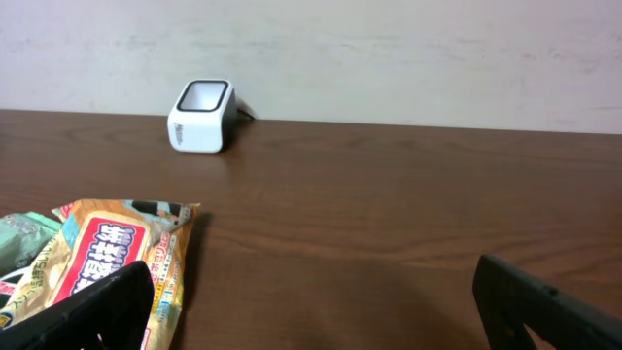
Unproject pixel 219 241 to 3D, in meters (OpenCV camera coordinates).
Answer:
(-0.093, 0.071, 0.330)

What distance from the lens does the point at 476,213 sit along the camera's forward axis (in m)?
0.363

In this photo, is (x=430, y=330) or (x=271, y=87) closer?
(x=430, y=330)

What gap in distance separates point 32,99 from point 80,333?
798 millimetres

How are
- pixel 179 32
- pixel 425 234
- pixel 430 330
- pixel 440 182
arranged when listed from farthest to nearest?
pixel 179 32 → pixel 440 182 → pixel 425 234 → pixel 430 330

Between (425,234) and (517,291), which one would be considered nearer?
(517,291)

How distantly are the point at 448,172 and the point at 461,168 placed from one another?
0.077 feet

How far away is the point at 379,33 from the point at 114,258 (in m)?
0.471

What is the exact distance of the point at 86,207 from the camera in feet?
0.867

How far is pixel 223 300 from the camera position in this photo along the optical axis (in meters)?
0.269

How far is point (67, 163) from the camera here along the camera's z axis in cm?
47.0

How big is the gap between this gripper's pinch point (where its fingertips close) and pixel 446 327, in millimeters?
206

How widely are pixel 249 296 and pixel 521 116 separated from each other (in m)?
0.543

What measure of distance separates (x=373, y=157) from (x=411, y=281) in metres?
0.226

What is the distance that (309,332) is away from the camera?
24.5 cm

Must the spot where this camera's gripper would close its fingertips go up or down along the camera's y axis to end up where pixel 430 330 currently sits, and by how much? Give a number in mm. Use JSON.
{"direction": "down", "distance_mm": 88}

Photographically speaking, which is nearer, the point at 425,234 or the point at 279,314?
the point at 279,314

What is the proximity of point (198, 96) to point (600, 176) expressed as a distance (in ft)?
1.939

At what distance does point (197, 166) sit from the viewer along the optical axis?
0.460 meters

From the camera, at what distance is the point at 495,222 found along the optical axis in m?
0.350

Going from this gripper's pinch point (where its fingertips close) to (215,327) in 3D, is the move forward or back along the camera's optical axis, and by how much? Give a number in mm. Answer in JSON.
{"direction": "forward", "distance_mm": 155}

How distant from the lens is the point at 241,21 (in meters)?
0.517

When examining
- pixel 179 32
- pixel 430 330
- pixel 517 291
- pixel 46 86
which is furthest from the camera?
pixel 46 86

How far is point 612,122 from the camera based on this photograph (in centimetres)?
53.2

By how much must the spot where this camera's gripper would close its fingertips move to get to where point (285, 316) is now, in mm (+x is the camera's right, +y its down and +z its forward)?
(-19, 82, 162)

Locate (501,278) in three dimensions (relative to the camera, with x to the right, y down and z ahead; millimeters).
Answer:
(50, 27, 82)

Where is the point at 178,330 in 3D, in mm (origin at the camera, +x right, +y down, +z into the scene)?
(-103, 124, 248)
